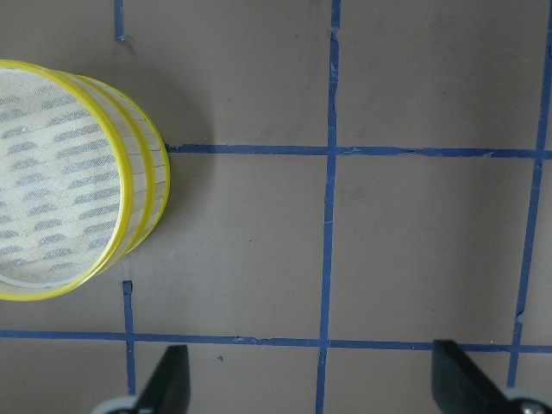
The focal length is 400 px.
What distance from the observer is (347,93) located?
1.491 ft

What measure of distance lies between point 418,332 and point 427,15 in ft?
1.224

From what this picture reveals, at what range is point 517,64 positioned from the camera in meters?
0.442

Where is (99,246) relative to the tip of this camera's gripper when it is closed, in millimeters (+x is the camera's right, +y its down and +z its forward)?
(-193, -18, 241)

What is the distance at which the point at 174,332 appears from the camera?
50.9 centimetres

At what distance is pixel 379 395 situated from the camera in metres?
0.514

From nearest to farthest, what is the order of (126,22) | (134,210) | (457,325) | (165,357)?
(165,357) → (134,210) → (126,22) → (457,325)

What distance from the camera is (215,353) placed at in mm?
511

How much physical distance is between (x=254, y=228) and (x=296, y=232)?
0.052m

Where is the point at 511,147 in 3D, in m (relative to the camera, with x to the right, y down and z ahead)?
(0.264, -0.065, 0.456)

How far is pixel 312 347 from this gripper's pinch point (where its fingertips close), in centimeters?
36.8

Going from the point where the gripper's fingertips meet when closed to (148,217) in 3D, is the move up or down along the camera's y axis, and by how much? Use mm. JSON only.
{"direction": "up", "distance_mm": 46}

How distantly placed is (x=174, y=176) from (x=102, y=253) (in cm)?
14.1

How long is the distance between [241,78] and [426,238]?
288 millimetres

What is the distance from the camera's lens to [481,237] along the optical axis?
0.475m

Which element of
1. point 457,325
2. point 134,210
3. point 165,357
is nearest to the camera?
point 165,357

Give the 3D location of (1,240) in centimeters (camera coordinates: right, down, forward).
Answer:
(-28.5, 3.7, 40.3)

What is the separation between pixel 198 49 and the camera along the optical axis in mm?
453

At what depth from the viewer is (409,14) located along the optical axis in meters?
0.439

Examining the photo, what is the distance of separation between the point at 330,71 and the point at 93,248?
318mm

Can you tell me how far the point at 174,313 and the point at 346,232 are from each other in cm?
23.9

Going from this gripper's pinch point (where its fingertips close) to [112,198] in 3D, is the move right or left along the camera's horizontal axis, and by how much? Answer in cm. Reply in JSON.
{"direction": "left", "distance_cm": 17.9}

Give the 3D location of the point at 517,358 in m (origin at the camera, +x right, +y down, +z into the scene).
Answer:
(0.298, 0.194, 0.499)

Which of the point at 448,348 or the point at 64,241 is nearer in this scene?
the point at 448,348

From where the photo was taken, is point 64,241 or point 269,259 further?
point 269,259

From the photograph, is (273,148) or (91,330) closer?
(273,148)

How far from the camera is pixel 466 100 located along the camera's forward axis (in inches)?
17.72
